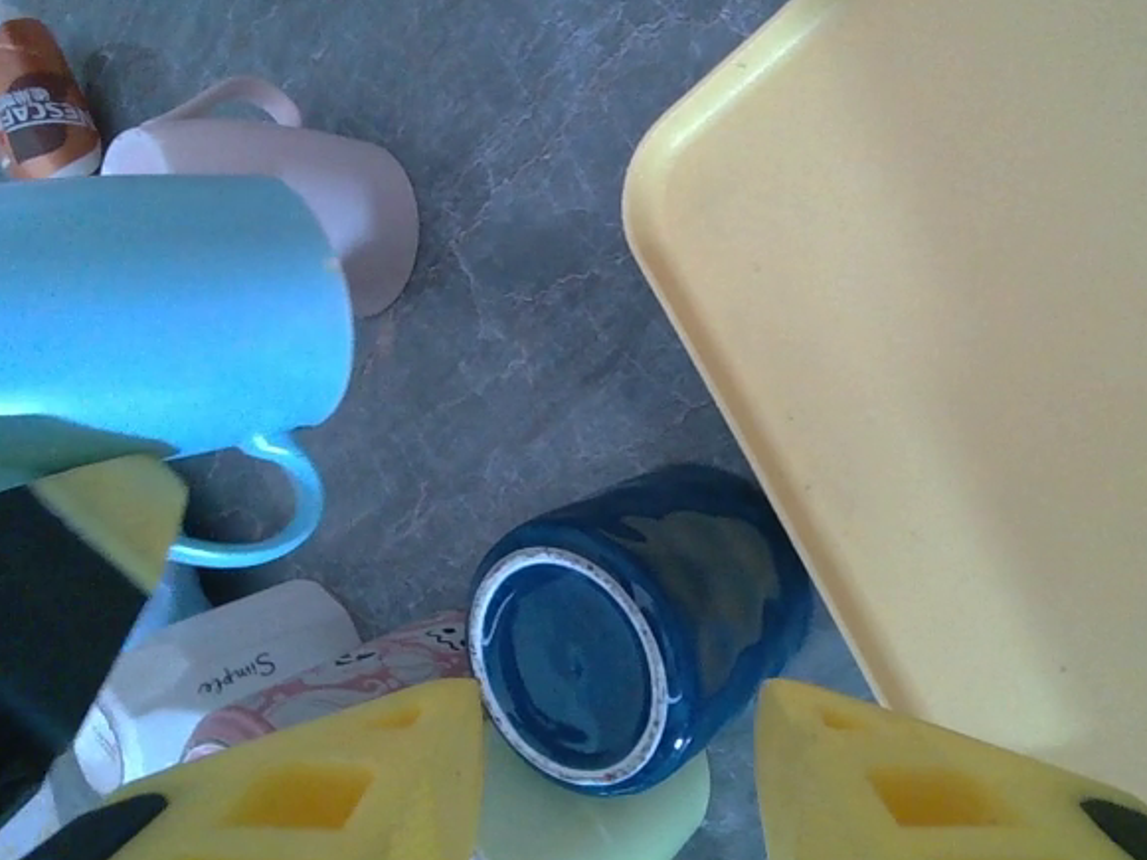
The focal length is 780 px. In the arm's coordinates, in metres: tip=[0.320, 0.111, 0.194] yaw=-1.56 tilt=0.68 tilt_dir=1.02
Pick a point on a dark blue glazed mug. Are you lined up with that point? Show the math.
Dark blue glazed mug: at (635, 613)
Where the gripper would land, going straight down: (943, 485)
Offset right in the image ≈ -0.057 m
Offset up in the image ≈ -0.027 m
Image right, in the arm's axes = (cos(yaw), sin(yaw)) = (cos(-1.56), sin(-1.56)) = (0.011, -1.000)
Image up, in the arm's axes = (-sin(yaw), cos(yaw)) = (1.000, 0.011)
Move = offset right × image right + offset up × image up = -0.057 × (0.011, -1.000) + (-0.027) × (1.000, 0.011) = (-0.028, 0.057) m
Goal = tip + move = (0.320, 0.111) + (-0.028, 0.057) = (0.292, 0.168) m
Distance to move = √((-0.028)² + 0.057²) = 0.064 m
Lined up (within 0.02 m)? 0.064 ≥ 0.02, so no
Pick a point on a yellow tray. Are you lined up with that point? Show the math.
Yellow tray: at (938, 224)
Where the gripper would land, going straight down: (943, 485)
Offset right in the image ≈ -0.004 m
Offset up in the image ≈ 0.078 m
Image right, in the arm's axes = (cos(yaw), sin(yaw)) = (cos(-1.56), sin(-1.56)) = (0.011, -1.000)
Image up, in the arm's axes = (-sin(yaw), cos(yaw)) = (1.000, 0.011)
Move = offset right × image right + offset up × image up = -0.004 × (0.011, -1.000) + 0.078 × (1.000, 0.011) = (0.078, 0.005) m
Goal = tip + move = (0.320, 0.111) + (0.078, 0.005) = (0.398, 0.116) m
Distance to move = √(0.078² + 0.005²) = 0.078 m
Lined up (within 0.02 m)? 0.078 ≥ 0.02, so no
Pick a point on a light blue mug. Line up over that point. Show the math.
Light blue mug: at (165, 317)
Where the gripper would land, going straight down: (943, 485)
Offset right in the image ≈ -0.154 m
Offset up in the image ≈ 0.051 m
Image right, in the arm's axes = (cos(yaw), sin(yaw)) = (cos(-1.56), sin(-1.56)) = (0.011, -1.000)
Image up, in the arm's axes = (-sin(yaw), cos(yaw)) = (1.000, 0.011)
Move = offset right × image right + offset up × image up = -0.154 × (0.011, -1.000) + 0.051 × (1.000, 0.011) = (0.049, 0.155) m
Goal = tip + move = (0.320, 0.111) + (0.049, 0.155) = (0.369, 0.266) m
Distance to move = √(0.049² + 0.155²) = 0.163 m
Lined up before moving (within 0.02 m)? 0.163 ≥ 0.02, so no
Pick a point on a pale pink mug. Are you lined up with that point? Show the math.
Pale pink mug: at (349, 182)
Where the gripper would land, going straight down: (943, 485)
Offset right in the image ≈ -0.228 m
Offset up in the image ≈ 0.110 m
Image right, in the arm's axes = (cos(yaw), sin(yaw)) = (cos(-1.56), sin(-1.56)) = (0.011, -1.000)
Image up, in the arm's axes = (-sin(yaw), cos(yaw)) = (1.000, 0.011)
Move = offset right × image right + offset up × image up = -0.228 × (0.011, -1.000) + 0.110 × (1.000, 0.011) = (0.107, 0.229) m
Goal = tip + move = (0.320, 0.111) + (0.107, 0.229) = (0.427, 0.340) m
Distance to move = √(0.107² + 0.229²) = 0.253 m
Lined up (within 0.02 m)? 0.253 ≥ 0.02, so no
